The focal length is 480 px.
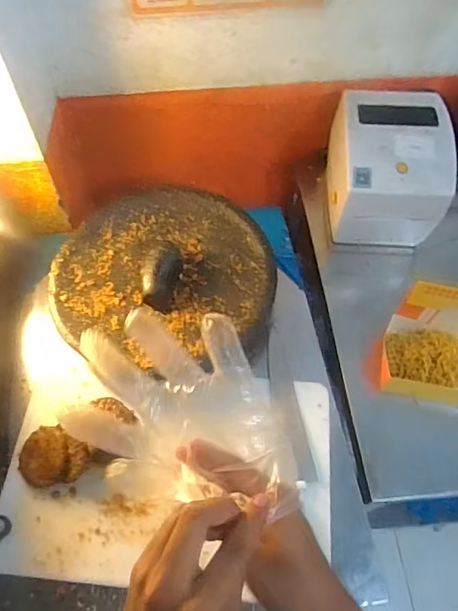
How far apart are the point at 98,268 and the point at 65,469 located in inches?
12.50

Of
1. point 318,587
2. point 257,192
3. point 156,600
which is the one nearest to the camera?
point 156,600

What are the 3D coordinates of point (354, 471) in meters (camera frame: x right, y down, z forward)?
(0.176, 0.236, 0.685)

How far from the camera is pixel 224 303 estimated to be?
75.9 centimetres

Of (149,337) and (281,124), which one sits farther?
(281,124)

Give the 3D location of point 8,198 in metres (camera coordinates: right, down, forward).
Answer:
(-0.361, -0.174, 0.786)

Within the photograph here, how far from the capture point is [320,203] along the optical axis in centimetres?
97.6

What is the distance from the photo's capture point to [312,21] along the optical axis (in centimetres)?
76.4

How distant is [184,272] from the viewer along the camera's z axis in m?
0.792

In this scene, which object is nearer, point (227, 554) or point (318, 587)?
point (227, 554)

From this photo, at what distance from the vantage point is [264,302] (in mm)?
752

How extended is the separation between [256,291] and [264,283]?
0.058 ft

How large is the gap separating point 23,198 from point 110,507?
51.0 cm

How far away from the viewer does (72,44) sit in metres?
0.771

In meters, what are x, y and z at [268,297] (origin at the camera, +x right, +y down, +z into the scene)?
(0.060, -0.011, 0.757)

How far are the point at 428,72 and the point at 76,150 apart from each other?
24.68 inches

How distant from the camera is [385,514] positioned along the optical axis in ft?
4.265

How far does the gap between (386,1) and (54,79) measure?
53.0cm

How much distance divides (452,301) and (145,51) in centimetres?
60.3

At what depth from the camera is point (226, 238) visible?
0.817 meters

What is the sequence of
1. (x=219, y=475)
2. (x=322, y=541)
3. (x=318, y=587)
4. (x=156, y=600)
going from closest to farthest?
(x=156, y=600) → (x=318, y=587) → (x=219, y=475) → (x=322, y=541)

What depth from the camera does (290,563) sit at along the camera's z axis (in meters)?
0.348

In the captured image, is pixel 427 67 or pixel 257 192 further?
pixel 257 192
